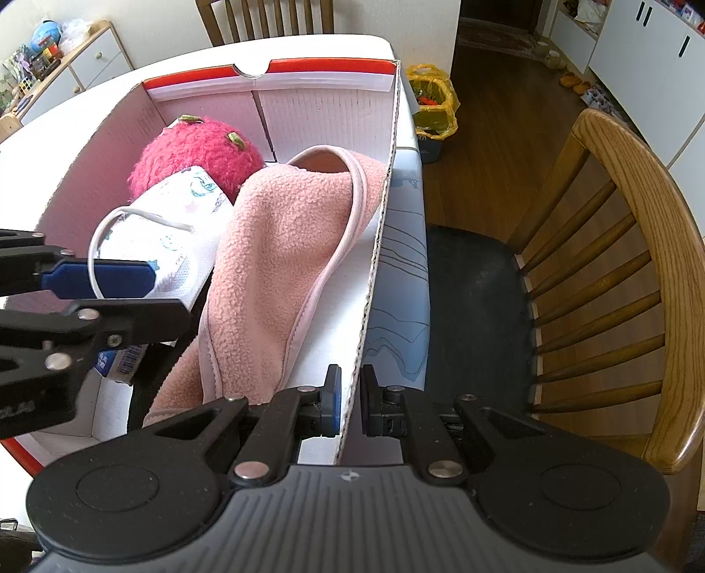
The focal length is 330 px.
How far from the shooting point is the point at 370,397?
0.105 metres

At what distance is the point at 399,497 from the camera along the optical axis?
0.049 meters

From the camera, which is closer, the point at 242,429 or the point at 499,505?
the point at 499,505

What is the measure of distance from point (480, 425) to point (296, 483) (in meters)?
0.046

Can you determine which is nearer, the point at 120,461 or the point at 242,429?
the point at 120,461

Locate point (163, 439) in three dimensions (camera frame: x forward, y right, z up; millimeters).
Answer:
(61, -44, -31)

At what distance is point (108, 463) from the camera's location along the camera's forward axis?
0.157 ft

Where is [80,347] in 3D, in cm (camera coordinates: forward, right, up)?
(8.7, -10.0, -1.5)

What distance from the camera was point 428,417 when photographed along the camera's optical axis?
80mm

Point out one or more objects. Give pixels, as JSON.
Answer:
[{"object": "pink fleece cloth", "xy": [282, 246]}, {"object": "printed face mask", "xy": [176, 211]}, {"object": "dark seat", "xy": [617, 264]}, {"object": "pink plush fruit", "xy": [198, 149]}]

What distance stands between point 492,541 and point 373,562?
1.9cm

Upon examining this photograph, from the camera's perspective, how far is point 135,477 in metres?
0.046

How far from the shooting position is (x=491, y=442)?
62 mm

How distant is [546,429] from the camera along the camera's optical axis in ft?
0.206

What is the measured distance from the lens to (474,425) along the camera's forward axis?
0.072 metres

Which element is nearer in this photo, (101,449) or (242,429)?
(101,449)
